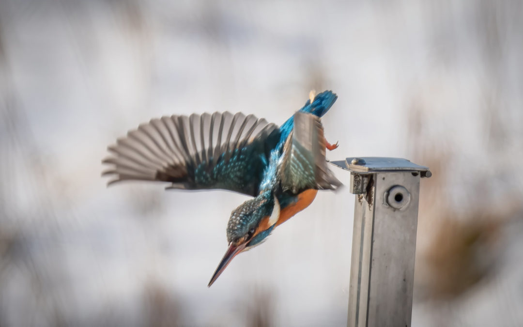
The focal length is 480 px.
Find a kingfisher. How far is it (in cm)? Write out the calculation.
Pixel: (234, 163)
Endpoints: (104, 159), (330, 171)
Span in the image = √((330 − 104)² + (171 − 159)²) = 226 px
Real span ≈ 16.3 cm
Distance = focal length × real span / span in the image = 480 × 16.3 / 226 = 34.6 cm
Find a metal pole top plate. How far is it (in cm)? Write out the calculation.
Pixel: (380, 165)
Endpoints: (330, 163), (427, 168)
Span in the image = √((427 − 330)² + (168 − 163)²) = 97 px
Real span ≈ 6.2 cm
Distance = focal length × real span / span in the image = 480 × 6.2 / 97 = 30.7 cm
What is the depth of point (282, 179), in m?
0.315
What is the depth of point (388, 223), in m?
0.307
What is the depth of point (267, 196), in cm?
31.5
